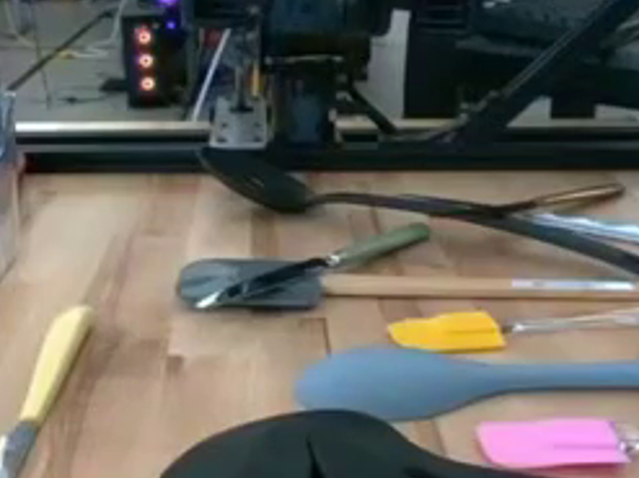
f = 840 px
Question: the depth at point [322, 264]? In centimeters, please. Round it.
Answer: 41 cm.

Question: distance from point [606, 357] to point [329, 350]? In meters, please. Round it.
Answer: 0.12 m.

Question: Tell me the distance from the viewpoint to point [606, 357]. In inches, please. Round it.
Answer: 14 in.

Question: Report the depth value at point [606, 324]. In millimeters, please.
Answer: 388 mm.

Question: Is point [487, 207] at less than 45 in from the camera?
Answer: Yes.

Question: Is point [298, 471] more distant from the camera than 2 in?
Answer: Yes.

